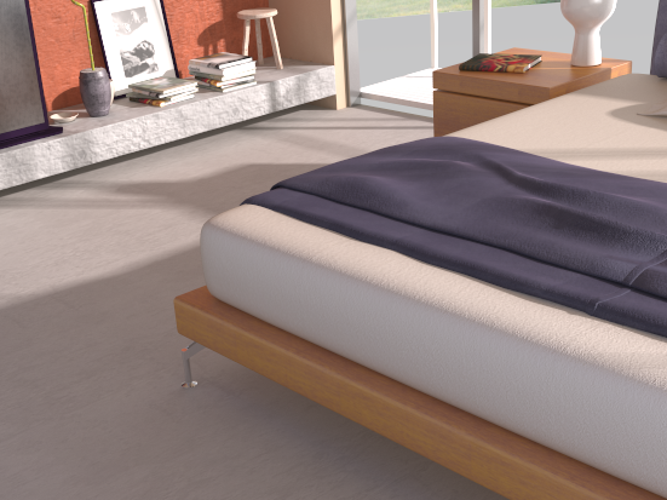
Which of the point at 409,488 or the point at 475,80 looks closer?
the point at 409,488

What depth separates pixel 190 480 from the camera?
9.47ft

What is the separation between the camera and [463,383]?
2478 millimetres

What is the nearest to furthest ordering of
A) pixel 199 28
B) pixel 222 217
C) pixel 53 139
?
pixel 222 217
pixel 53 139
pixel 199 28

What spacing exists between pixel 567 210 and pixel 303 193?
0.84 meters

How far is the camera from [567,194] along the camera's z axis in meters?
3.00

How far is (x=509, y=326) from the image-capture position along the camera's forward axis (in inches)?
94.0

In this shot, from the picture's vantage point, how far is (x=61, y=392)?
134 inches

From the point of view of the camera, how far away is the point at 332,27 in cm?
641

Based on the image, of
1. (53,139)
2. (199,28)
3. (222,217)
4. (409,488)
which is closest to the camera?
(409,488)

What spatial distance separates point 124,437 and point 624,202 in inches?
61.1

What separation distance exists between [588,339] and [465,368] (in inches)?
11.7

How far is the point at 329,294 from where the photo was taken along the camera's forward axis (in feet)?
9.05

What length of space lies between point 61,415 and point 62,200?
87.6 inches

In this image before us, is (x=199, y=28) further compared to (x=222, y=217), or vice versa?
(x=199, y=28)

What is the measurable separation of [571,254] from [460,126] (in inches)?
86.9

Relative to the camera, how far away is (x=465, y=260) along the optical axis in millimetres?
2679

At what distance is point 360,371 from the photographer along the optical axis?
109 inches

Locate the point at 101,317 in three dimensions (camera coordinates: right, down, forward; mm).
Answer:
(-862, 251, 3926)

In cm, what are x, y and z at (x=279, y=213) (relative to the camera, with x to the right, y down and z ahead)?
(-16, -11, 317)

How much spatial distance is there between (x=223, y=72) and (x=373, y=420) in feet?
12.0

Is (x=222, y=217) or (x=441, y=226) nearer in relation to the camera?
(x=441, y=226)

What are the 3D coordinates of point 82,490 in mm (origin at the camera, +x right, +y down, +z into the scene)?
(-683, 657, 2861)
